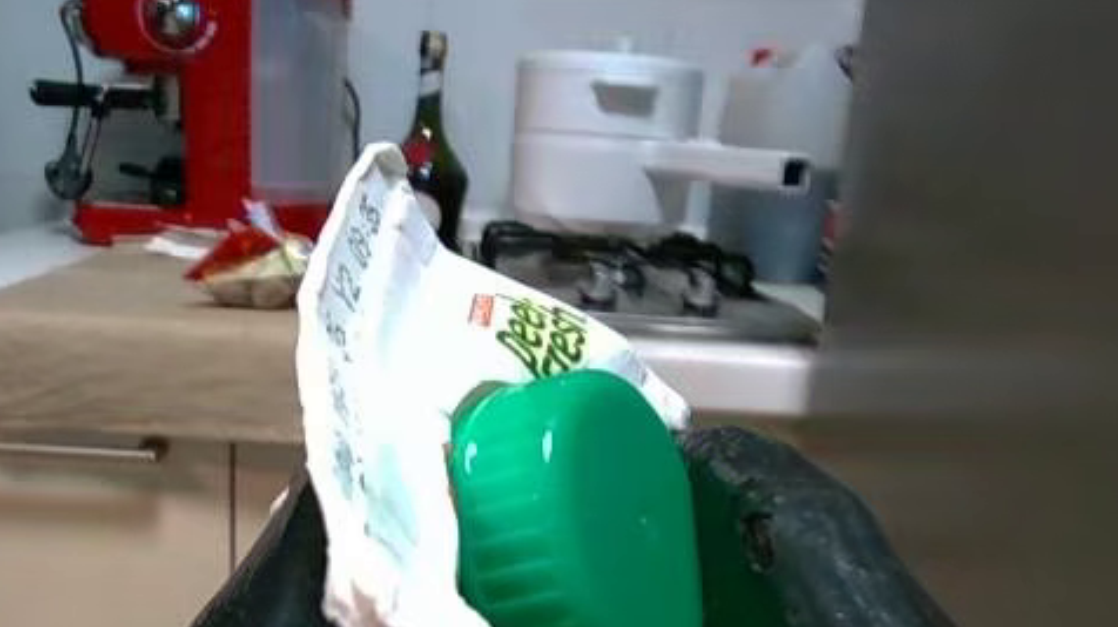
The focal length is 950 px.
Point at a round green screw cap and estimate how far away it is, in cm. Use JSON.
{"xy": [548, 557], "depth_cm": 7.0}
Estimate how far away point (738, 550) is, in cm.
7.5
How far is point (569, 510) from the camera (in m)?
0.072
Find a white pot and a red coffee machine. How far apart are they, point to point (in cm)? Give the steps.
White pot: at (616, 125), depth ≈ 88.2 cm
Red coffee machine: at (198, 88), depth ≈ 89.9 cm
Offset in the image plane ≈ 39.7 cm
Depth offset = 89.9 − 88.2 = 1.7 cm
Straight-line distance = √(offset in the image plane² + depth offset²) = √(39.7² + 1.7²) = 39.7 cm
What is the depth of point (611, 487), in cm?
7.7
